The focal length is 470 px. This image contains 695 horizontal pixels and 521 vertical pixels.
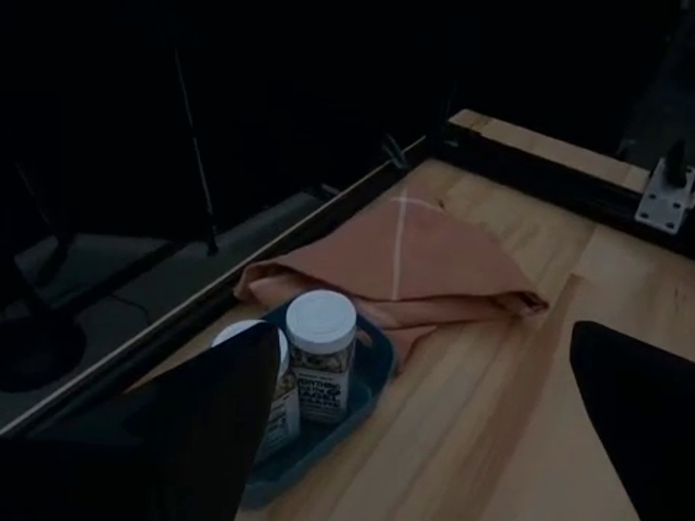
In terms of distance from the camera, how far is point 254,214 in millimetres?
1946

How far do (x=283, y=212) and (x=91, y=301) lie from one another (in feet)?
2.53

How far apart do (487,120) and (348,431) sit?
2.020 ft

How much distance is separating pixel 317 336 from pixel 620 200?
0.50 m

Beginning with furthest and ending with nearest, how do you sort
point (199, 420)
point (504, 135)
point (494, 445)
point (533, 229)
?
point (504, 135) > point (533, 229) > point (494, 445) > point (199, 420)

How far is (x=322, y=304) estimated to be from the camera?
31.2 centimetres

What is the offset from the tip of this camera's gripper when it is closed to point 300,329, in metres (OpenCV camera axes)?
(-0.048, 0.023, 0.189)

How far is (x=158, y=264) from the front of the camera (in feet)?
5.78

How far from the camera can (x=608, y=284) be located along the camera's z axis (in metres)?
0.49

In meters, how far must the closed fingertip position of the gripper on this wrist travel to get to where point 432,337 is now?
0.33

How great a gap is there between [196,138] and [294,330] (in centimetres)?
141.1

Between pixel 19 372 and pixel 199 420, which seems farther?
pixel 19 372

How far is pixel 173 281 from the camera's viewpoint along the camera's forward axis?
5.576 ft

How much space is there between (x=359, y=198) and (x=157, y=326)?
277 mm

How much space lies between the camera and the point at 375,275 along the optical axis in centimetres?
46.4

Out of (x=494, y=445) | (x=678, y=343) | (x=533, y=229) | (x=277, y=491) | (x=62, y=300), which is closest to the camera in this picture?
(x=277, y=491)

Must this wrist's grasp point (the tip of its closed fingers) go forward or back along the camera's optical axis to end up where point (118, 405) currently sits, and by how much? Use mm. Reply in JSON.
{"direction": "back", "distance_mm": 40}

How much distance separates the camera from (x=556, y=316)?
0.45 metres

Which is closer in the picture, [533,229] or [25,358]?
[533,229]

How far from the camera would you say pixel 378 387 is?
13.87 inches

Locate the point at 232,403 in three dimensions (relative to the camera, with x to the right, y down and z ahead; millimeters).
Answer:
(-19, 24, 81)

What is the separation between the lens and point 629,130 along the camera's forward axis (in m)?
1.15

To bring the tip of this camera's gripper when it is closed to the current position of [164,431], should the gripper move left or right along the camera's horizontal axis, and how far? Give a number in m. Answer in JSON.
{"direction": "left", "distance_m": 0.043}

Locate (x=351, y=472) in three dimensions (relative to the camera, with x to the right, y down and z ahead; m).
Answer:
(0.003, 0.154, 0.339)

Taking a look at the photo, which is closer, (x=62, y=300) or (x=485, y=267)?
(x=485, y=267)

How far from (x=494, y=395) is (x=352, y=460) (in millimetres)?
131

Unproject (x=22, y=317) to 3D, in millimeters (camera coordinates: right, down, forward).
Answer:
(-893, 158, 1359)
